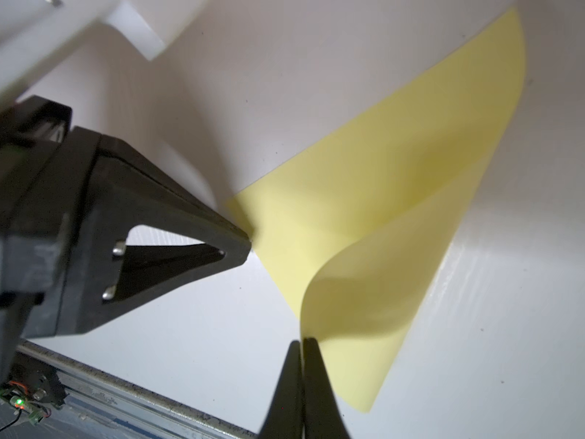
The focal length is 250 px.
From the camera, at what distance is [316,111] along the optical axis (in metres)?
0.11

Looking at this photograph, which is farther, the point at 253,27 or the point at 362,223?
the point at 362,223

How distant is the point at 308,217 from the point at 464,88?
0.08 m

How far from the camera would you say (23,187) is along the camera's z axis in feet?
0.24

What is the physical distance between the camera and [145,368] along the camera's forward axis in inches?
9.74

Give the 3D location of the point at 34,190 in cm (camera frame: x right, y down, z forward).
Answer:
(-7.4, -0.8, 7.3)

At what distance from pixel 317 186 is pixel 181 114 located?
7.7 centimetres

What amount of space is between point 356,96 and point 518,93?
0.06 meters

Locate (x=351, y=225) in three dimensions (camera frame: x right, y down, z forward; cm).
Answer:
(3.1, 0.3, 12.6)

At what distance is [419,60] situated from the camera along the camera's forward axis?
3.63 inches

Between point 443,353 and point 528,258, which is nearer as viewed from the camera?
point 528,258

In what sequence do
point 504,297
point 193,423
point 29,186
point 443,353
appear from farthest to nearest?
point 193,423
point 443,353
point 504,297
point 29,186

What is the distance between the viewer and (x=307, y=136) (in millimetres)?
114

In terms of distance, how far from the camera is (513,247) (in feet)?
0.36

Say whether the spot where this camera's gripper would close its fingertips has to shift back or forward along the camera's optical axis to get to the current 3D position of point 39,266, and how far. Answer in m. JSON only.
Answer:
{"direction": "back", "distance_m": 0.024}

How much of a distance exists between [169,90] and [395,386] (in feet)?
0.69

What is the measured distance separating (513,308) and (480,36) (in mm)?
116

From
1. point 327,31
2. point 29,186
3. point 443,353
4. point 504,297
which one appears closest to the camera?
point 29,186

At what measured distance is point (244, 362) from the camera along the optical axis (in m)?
0.19

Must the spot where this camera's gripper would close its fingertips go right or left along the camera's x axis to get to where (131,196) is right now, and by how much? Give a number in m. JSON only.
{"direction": "left", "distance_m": 0.058}

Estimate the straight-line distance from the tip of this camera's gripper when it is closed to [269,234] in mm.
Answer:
64

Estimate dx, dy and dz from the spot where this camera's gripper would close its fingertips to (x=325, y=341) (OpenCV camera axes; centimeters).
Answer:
(1.8, 2.2, 5.9)

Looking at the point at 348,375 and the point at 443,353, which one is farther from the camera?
the point at 348,375

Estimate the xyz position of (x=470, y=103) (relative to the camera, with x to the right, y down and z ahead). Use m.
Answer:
(0.070, -0.042, 0.093)

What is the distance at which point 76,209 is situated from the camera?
7.6cm

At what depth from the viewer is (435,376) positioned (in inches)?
5.84

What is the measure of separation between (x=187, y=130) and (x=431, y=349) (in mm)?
178
